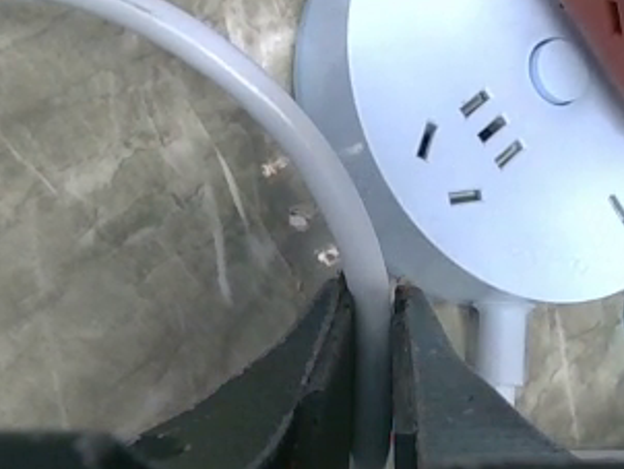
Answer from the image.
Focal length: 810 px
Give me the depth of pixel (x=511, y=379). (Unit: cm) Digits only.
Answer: 16.8
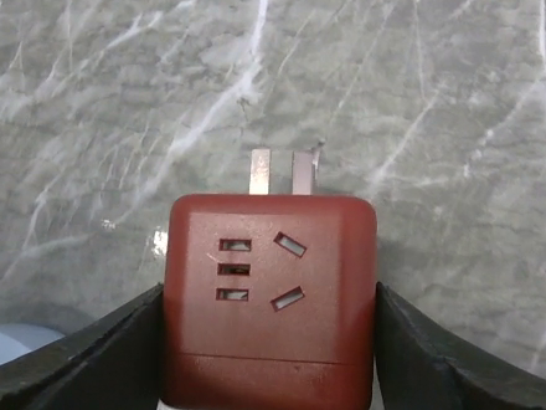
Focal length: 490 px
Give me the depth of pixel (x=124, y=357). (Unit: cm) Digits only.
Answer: 10.9
